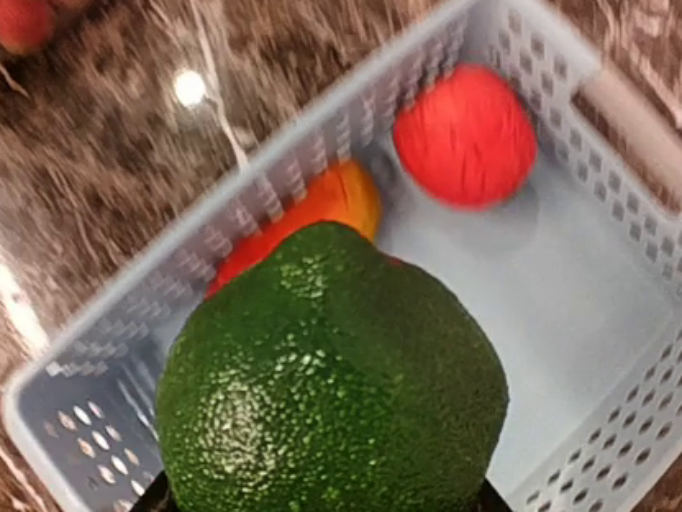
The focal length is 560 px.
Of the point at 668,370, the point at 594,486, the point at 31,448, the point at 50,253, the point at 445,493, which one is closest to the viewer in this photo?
the point at 445,493

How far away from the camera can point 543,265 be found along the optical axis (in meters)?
0.291

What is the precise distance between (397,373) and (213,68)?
272 mm

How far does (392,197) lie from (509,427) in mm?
137

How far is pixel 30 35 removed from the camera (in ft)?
0.916

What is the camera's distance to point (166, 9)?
1.015ft

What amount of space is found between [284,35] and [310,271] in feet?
0.864

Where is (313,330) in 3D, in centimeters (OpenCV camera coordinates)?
(-0.4, 1.0, 7.6)

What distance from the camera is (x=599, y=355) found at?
0.284 metres

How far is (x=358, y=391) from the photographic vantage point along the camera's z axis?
7.3cm

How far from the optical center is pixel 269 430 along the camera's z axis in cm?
7.2

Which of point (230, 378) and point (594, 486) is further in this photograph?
point (594, 486)

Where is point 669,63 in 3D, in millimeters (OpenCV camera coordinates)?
(219, -123, 313)

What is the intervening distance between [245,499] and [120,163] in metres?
0.265

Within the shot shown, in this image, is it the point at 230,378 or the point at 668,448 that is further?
the point at 668,448

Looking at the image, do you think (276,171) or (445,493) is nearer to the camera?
(445,493)

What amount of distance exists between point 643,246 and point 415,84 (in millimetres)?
151

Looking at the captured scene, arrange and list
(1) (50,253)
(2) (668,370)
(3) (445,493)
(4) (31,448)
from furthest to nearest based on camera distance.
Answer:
(1) (50,253) → (2) (668,370) → (4) (31,448) → (3) (445,493)

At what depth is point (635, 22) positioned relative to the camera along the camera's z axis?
316mm

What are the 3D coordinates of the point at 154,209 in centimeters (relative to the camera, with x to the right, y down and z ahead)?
(-10.1, -2.5, 29.4)

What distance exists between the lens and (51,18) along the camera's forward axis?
28.7 centimetres

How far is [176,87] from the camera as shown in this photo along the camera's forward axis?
0.303 meters

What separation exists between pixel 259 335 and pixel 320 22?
27.5cm
